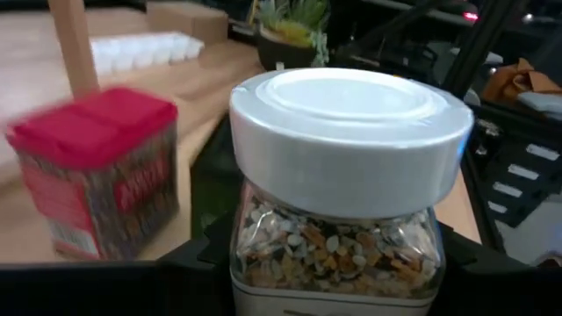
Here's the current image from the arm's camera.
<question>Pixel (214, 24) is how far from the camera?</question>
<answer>53.4 cm</answer>
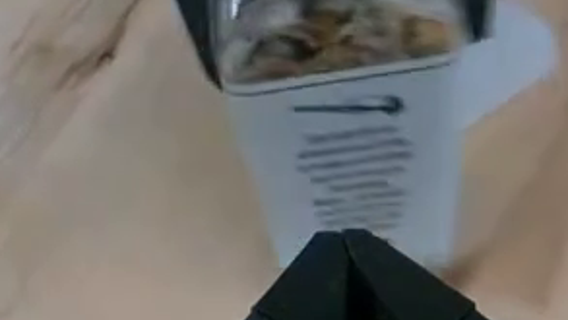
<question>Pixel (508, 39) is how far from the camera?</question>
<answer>20.7 cm</answer>
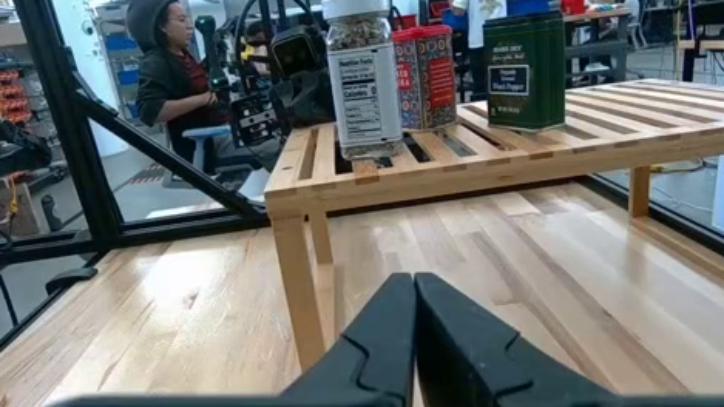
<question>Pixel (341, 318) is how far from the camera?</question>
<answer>47.7 cm</answer>
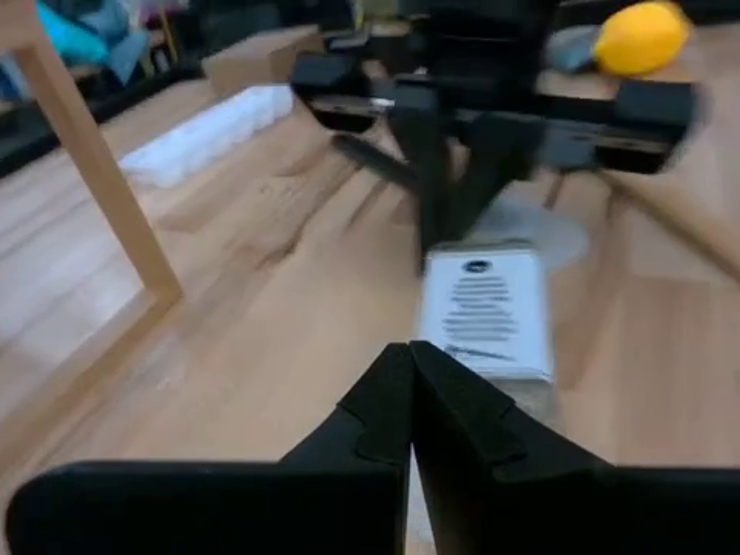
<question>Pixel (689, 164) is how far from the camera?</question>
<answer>29.0 cm</answer>
